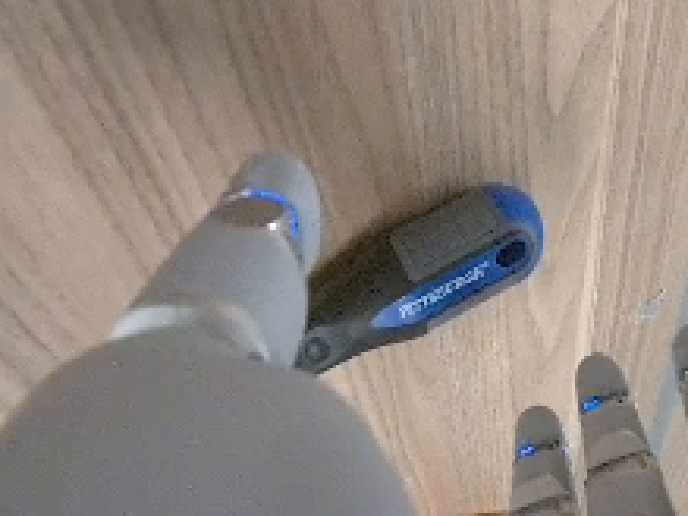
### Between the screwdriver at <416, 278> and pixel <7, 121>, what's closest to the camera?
Pixel <7, 121>.

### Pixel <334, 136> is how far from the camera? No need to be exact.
21 centimetres.

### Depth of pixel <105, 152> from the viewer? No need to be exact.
19 centimetres.

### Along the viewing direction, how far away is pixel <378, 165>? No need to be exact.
23 centimetres.

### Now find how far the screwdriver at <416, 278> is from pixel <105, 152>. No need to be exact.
9 centimetres.

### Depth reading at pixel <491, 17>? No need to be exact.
21 centimetres.

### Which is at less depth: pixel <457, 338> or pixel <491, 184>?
Pixel <491, 184>.

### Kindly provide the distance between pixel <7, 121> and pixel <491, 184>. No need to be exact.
14 centimetres.

